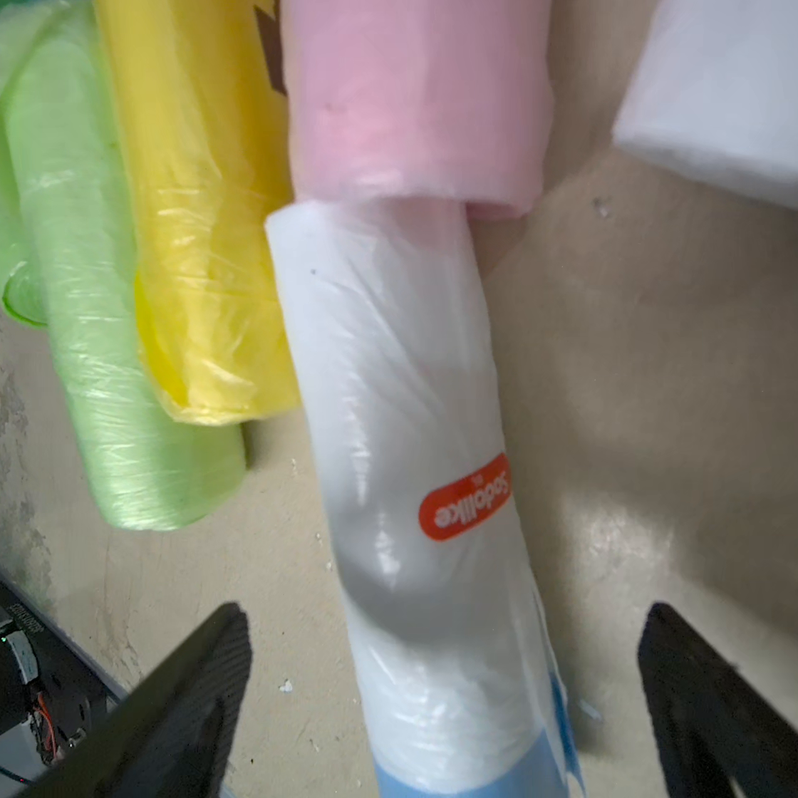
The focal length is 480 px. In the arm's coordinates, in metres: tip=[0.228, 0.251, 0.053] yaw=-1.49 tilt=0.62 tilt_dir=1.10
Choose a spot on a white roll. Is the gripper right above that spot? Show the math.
White roll: at (378, 283)
Going straight down, the gripper lands at: (464, 620)
Error right in the picture ≈ -0.016 m
Error up in the picture ≈ 0.065 m
Picture right, in the arm's axes = (cos(yaw), sin(yaw)) = (cos(-1.49), sin(-1.49)) = (0.081, -0.997)
Picture up, in the arm's axes = (-sin(yaw), cos(yaw)) = (0.997, 0.081)
Move = error right × picture right + error up × picture up = -0.016 × (0.081, -0.997) + 0.065 × (0.997, 0.081) = (0.064, 0.021) m
New position = tip + move = (0.228, 0.251) + (0.064, 0.021) = (0.292, 0.272) m
Length of the move = √(0.064² + 0.021²) = 0.067 m
Lined up (within 0.02 m)? 0.067 ≥ 0.02, so no
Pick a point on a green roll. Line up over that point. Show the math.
Green roll: at (164, 469)
Going straight down, the gripper lands at: (464, 620)
Error right in the picture ≈ -0.108 m
Error up in the picture ≈ 0.010 m
Picture right, in the arm's axes = (cos(yaw), sin(yaw)) = (cos(-1.49), sin(-1.49)) = (0.081, -0.997)
Picture up, in the arm's axes = (-sin(yaw), cos(yaw)) = (0.997, 0.081)
Move = error right × picture right + error up × picture up = -0.108 × (0.081, -0.997) + 0.010 × (0.997, 0.081) = (0.001, 0.108) m
New position = tip + move = (0.228, 0.251) + (0.001, 0.108) = (0.229, 0.359) m
Length of the move = √(0.001² + 0.108²) = 0.108 m
Lined up already (within 0.02 m)? 0.108 ≥ 0.02, so no
